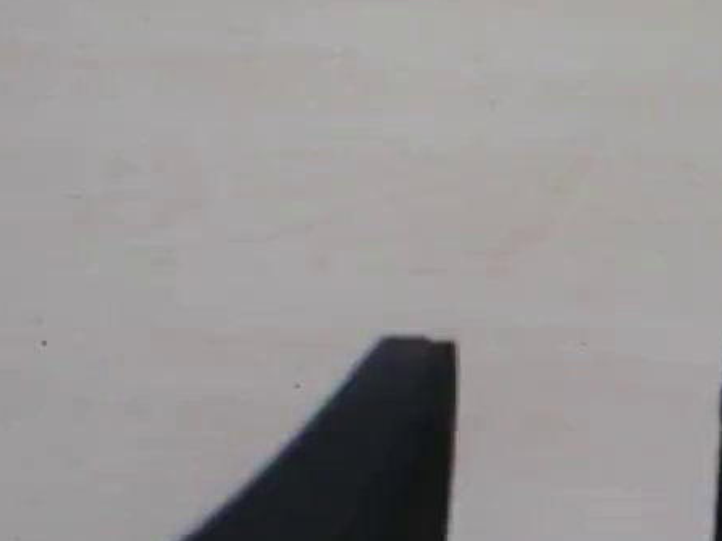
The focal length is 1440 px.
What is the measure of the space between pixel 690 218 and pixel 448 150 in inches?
3.02

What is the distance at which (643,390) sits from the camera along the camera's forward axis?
354 millimetres

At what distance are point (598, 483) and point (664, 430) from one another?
0.02 meters

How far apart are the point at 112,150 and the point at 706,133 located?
179 mm

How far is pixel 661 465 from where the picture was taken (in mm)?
335

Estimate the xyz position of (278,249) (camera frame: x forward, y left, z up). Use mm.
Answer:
(403, 22, 6)

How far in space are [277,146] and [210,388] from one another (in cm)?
10.2

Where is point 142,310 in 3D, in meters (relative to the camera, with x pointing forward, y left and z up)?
(0.386, 0.055, -0.010)

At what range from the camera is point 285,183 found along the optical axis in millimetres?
426

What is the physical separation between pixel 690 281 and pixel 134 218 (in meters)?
0.15

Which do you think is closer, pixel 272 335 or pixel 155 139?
pixel 272 335

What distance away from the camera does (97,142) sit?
44.5cm

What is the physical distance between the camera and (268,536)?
3.37 inches

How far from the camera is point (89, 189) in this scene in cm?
42.7

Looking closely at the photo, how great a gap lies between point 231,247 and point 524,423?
10.2 cm

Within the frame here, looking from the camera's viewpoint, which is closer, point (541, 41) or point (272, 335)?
point (272, 335)

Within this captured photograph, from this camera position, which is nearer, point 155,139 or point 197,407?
point 197,407

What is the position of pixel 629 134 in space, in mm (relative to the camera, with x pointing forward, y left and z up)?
(437, -82, 41)

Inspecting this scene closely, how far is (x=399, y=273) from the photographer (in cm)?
39.2

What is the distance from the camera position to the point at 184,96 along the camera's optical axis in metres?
0.46

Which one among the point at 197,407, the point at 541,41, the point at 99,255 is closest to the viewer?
the point at 197,407

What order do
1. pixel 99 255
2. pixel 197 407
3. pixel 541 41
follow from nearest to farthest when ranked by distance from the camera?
1. pixel 197 407
2. pixel 99 255
3. pixel 541 41

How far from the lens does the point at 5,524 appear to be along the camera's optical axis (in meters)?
0.34
